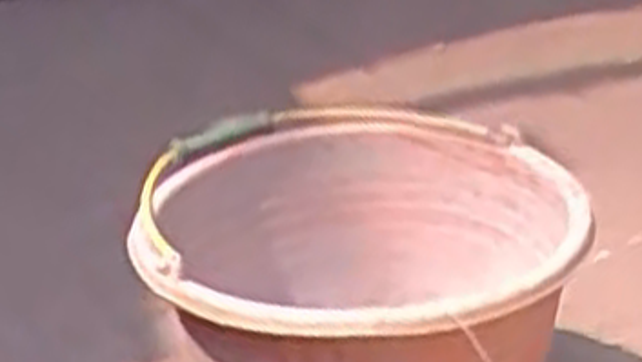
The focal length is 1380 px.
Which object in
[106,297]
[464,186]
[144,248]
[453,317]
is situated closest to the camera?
[453,317]

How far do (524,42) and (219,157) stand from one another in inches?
27.10

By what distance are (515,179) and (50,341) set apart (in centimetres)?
42.7

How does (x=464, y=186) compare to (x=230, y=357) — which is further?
(x=464, y=186)

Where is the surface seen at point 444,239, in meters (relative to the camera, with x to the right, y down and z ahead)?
(0.086, 0.040, 0.956)

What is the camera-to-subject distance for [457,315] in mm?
706

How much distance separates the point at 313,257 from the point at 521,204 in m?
0.147

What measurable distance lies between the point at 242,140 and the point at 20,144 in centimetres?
56.0

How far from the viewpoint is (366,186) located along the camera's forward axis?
979 millimetres

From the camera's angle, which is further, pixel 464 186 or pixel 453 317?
pixel 464 186

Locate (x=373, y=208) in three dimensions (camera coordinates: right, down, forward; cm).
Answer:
(3.8, 2.0, 98.7)

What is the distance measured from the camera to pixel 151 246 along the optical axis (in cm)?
80.7

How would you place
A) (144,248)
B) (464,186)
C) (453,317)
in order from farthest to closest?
1. (464,186)
2. (144,248)
3. (453,317)

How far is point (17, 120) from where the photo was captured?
153.1 cm

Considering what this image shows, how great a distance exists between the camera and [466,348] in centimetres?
72.7

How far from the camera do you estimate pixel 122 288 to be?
43.59 inches

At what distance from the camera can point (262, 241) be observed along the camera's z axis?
36.42 inches

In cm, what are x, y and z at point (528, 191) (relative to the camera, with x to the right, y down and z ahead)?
(12.7, 0.7, 84.6)

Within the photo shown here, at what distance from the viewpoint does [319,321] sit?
0.703 meters

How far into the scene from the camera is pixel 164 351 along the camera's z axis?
1031 mm

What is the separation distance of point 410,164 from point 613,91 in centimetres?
39.2

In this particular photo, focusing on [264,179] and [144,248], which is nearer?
[144,248]

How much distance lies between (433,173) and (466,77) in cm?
81.1
